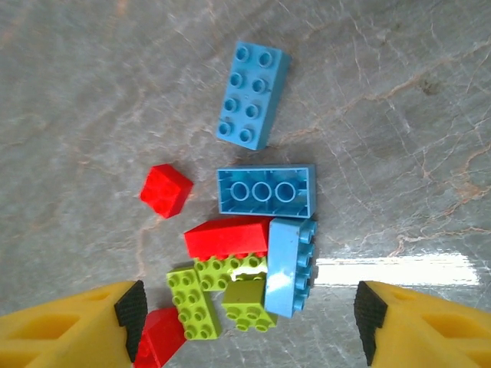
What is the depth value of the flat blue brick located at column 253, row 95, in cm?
It's roughly 19.1 centimeters from the lens.

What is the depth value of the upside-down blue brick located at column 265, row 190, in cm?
It's roughly 20.1 centimeters from the lens.

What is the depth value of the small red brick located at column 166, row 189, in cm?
It's roughly 23.5 centimeters from the lens.

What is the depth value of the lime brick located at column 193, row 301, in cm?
It's roughly 25.3 centimeters from the lens.

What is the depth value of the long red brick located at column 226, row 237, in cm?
It's roughly 20.3 centimeters from the lens.

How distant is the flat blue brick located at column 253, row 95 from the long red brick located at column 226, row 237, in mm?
Roughly 95 millimeters in a straight line.

